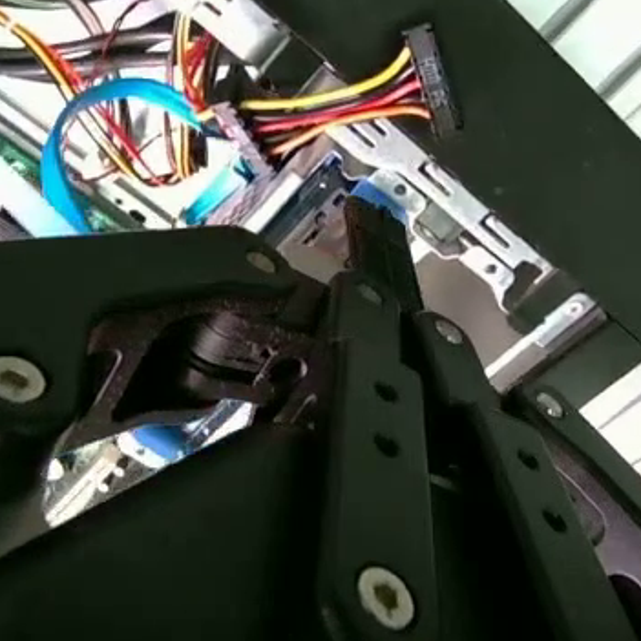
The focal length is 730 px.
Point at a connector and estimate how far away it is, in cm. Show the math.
Location: (420, 41)
Endpoints: (416, 28), (449, 132)
Span in pixels = √((449 - 416)² + (132 - 28)²) = 109 px
True span ≈ 2.3 cm
Distance from the camera = focal length · true span / span in pixels = 730 · 2.3 / 109 = 15.4 cm
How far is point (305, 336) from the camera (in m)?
0.118
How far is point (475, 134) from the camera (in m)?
0.171
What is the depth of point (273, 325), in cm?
11.7
